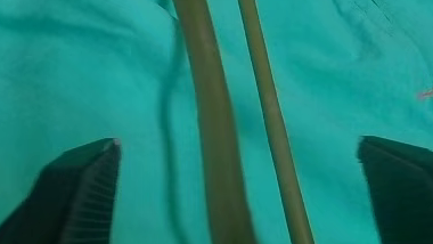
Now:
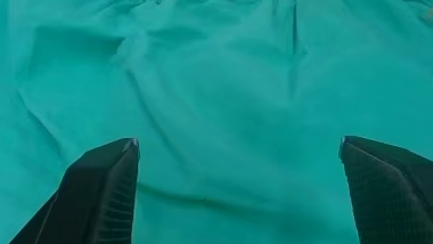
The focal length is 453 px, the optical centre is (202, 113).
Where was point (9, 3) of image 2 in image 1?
out of view
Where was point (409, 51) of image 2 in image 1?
out of view
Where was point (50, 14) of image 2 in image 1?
out of view
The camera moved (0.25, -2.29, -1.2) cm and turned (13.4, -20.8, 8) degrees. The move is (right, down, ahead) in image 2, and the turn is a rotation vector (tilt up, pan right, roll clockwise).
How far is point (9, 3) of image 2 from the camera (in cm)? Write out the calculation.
Match in image 1: out of view, so can't triangulate
Depth by eye ≈ 27.7 cm
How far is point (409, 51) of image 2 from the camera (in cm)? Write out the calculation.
Match in image 1: out of view, so can't triangulate
Depth by eye ≈ 23.0 cm
